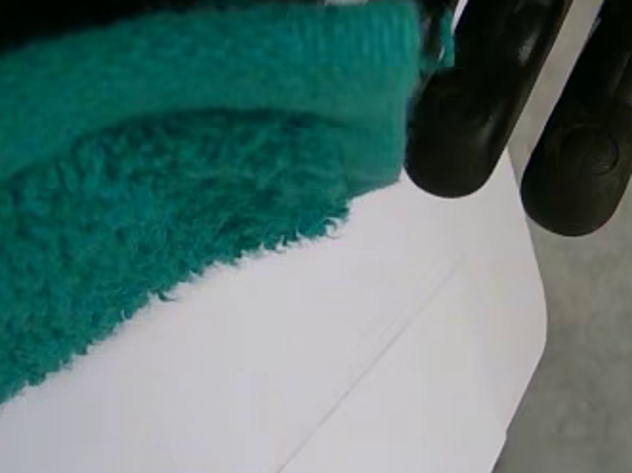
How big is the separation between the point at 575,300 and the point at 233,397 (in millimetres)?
444

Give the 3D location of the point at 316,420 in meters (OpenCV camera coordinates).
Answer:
(0.000, 0.076, 0.316)

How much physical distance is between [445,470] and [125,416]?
0.772 feet

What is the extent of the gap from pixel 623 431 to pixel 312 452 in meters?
0.45

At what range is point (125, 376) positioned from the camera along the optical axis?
0.768 ft

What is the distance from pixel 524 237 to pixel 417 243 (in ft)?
0.74

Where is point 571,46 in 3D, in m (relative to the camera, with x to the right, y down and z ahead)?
(0.199, -0.147, 0.572)

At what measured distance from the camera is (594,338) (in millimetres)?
643

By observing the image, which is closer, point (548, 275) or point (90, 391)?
point (90, 391)

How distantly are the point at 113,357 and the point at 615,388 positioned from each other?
1.760 feet

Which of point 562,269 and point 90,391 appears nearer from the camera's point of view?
point 90,391

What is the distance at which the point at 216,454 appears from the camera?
26.4cm

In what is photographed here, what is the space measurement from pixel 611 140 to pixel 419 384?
12.11 inches

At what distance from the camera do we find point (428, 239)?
1.458ft

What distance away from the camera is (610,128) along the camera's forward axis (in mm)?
110

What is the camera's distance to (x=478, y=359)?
0.48 metres

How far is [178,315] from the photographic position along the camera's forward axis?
25.8 centimetres

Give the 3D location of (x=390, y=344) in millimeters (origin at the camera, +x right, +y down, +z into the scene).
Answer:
(38, 54, 382)

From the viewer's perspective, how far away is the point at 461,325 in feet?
1.52

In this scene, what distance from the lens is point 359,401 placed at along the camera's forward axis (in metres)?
0.35
